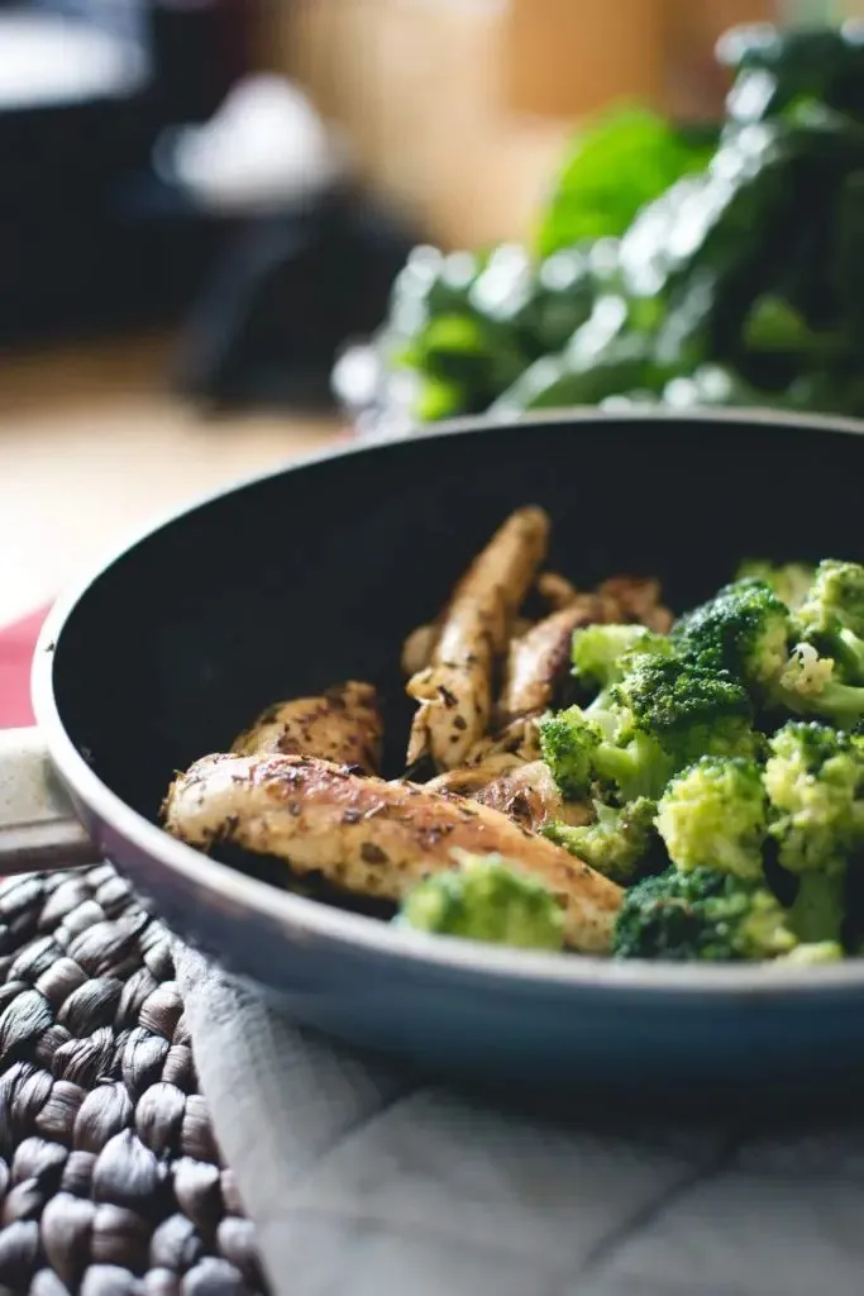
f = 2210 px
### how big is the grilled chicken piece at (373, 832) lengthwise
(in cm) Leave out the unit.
10.2

